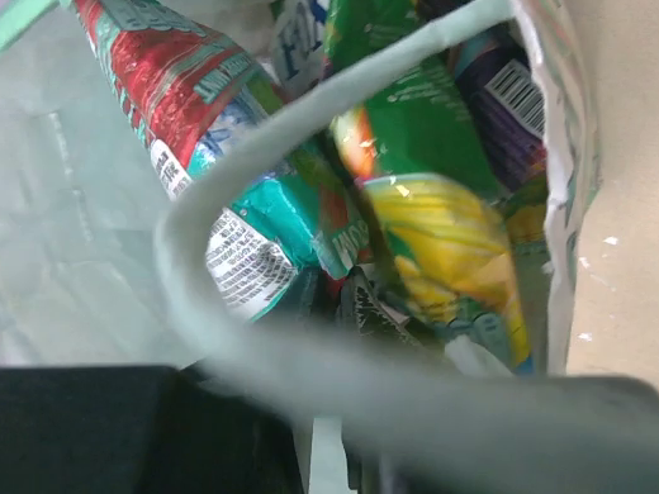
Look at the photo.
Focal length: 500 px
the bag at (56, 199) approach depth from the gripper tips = 5.1 centimetres
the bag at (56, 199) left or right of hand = left
